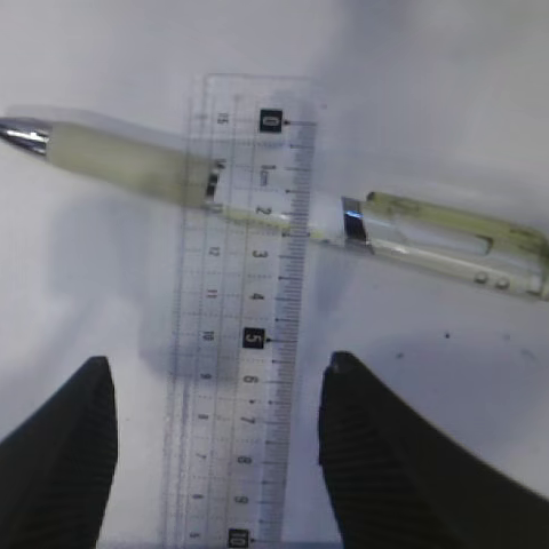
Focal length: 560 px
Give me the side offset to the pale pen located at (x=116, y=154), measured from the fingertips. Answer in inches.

Seen from the wrist camera, the pale pen located at (x=116, y=154) is offset from the fingertips by 0.9 in to the left.

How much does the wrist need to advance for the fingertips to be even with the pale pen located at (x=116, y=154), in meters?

Depth-wise, along the approach, the pale pen located at (x=116, y=154) lies in front of the fingers by 0.030 m.

